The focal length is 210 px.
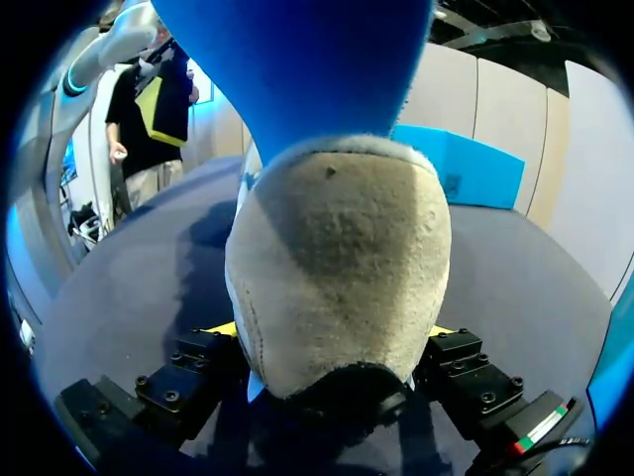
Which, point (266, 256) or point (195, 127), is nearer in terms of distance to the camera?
point (266, 256)

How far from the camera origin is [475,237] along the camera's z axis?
0.850 ft

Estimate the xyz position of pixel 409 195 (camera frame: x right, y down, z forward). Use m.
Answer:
(0.020, -0.012, 0.050)

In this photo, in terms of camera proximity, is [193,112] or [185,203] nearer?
[185,203]

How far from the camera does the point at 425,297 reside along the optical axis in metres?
0.057

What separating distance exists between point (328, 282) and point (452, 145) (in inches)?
15.08

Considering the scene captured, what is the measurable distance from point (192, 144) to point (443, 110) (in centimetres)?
234.6

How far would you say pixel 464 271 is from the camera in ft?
0.634

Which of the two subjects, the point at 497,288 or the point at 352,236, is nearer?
the point at 352,236

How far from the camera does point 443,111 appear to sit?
140.9cm

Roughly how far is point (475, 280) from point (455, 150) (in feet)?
0.840

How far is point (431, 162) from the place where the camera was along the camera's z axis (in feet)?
1.156

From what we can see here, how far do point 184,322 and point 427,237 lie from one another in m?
0.169

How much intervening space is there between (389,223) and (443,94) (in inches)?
82.72

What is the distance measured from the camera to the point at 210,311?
13.8cm

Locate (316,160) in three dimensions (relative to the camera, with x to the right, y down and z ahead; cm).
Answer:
(-0.4, -2.1, 4.9)

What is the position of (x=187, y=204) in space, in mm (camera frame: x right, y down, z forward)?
(-268, -74, 320)

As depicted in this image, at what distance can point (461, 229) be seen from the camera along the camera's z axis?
27.7cm

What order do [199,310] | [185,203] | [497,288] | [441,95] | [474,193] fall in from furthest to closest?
[441,95]
[474,193]
[185,203]
[497,288]
[199,310]

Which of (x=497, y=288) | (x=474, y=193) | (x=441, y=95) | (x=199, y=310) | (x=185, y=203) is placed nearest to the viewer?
(x=199, y=310)

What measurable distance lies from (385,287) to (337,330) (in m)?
0.017

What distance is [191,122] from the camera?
4.511ft

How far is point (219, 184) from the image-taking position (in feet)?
1.352
